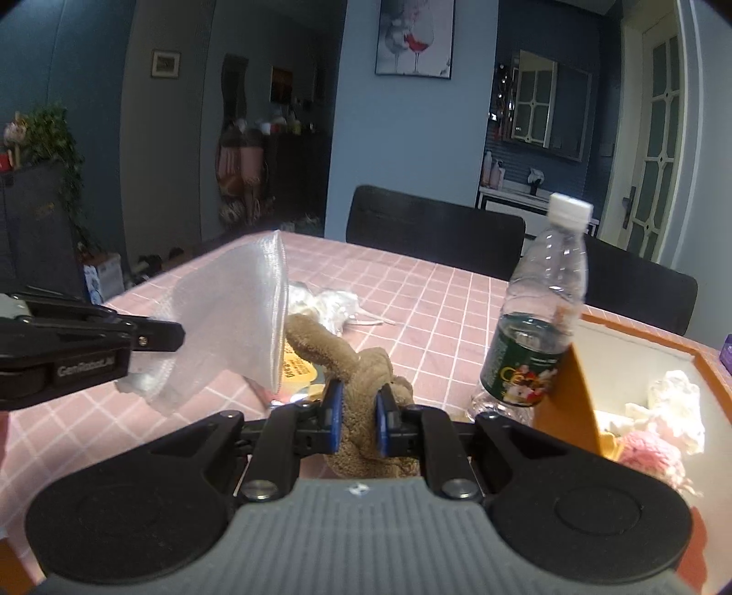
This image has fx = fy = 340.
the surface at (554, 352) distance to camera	22 centimetres
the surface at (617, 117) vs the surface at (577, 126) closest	The surface at (617, 117)
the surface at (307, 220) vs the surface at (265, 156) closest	The surface at (265, 156)
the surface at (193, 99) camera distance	200 centimetres
